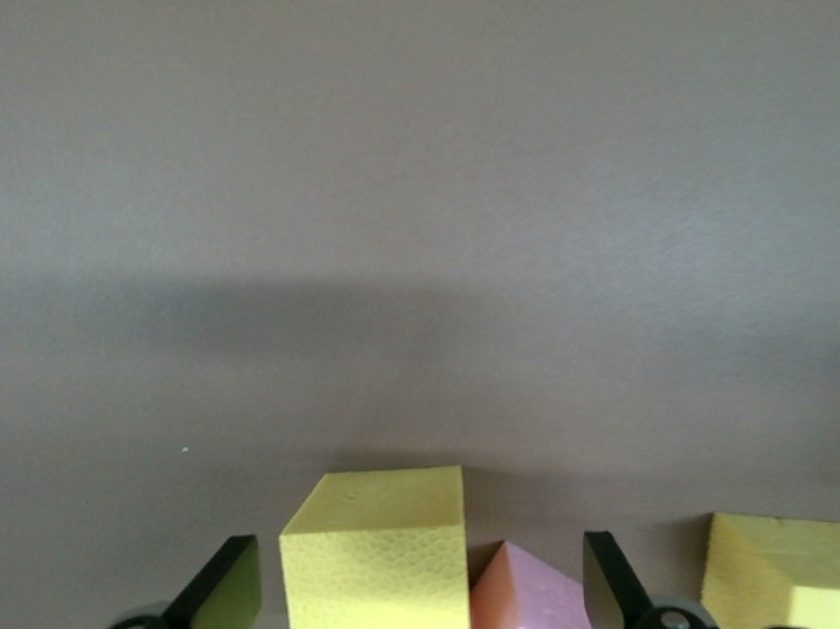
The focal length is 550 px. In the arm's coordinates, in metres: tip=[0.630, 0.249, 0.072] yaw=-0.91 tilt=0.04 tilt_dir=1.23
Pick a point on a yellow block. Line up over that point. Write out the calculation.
Yellow block: pixel (374, 553)
Spot straight below the gripper: (427, 514)
Offset right in the image ≈ -0.017 m
Offset up in the image ≈ -0.010 m
Image right, in the arm's axes = (cos(yaw), sin(yaw)) = (cos(-0.91), sin(-0.91)) = (0.614, -0.790)
Image up, in the arm's axes = (-sin(yaw), cos(yaw)) = (0.790, 0.614)
Move = offset right × image right + offset up × image up = -0.017 × (0.614, -0.790) + (-0.010) × (0.790, 0.614) = (-0.018, 0.007) m
Goal = tip + move = (0.630, 0.249) + (-0.018, 0.007) = (0.612, 0.256) m
Length of the move = √((-0.018)² + 0.007²) = 0.019 m
Lined up to begin with (within 0.02 m)? 0.019 < 0.02, so yes
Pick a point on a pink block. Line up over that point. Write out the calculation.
Pink block: pixel (529, 618)
Spot straight below the gripper: (427, 514)
Offset right in the image ≈ 0.034 m
Offset up in the image ≈ -0.041 m
Image right, in the arm's axes = (cos(yaw), sin(yaw)) = (cos(-0.91), sin(-0.91)) = (0.614, -0.790)
Image up, in the arm's axes = (-sin(yaw), cos(yaw)) = (0.790, 0.614)
Move = offset right × image right + offset up × image up = 0.034 × (0.614, -0.790) + (-0.041) × (0.790, 0.614) = (-0.012, -0.052) m
Goal = tip + move = (0.630, 0.249) + (-0.012, -0.052) = (0.618, 0.197) m
Length of the move = √((-0.012)² + (-0.052)²) = 0.053 m
Lined up to begin with (within 0.02 m)? 0.053 ≥ 0.02, so no
